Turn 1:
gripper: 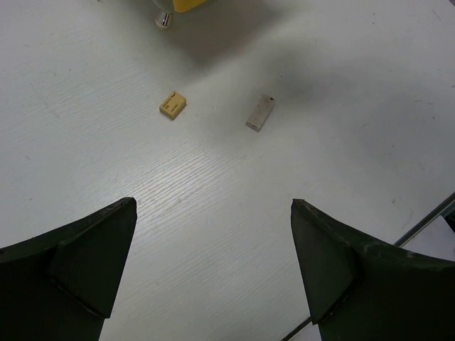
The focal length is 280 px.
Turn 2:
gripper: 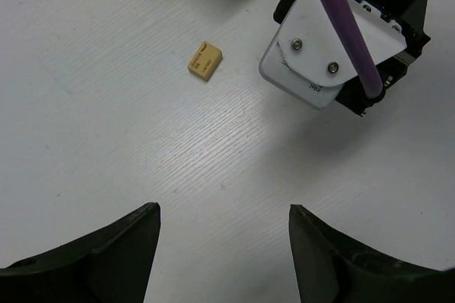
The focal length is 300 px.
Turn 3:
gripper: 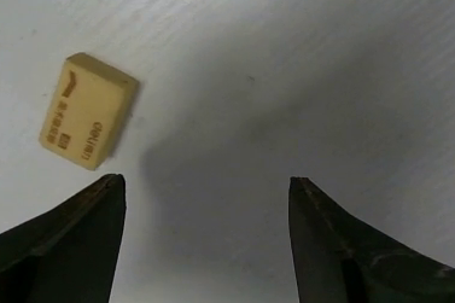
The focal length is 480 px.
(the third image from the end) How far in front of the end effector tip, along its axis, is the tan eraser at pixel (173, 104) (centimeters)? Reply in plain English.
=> I'd say 22.4 centimetres.
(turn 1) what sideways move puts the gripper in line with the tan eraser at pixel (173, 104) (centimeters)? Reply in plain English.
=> My estimate is 6.2 centimetres left.
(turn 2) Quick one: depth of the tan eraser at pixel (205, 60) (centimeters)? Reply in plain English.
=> Around 30.0 centimetres.
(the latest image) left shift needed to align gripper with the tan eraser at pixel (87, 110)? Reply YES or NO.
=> YES
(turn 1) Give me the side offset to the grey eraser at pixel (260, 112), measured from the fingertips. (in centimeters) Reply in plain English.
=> 5.7 centimetres right.
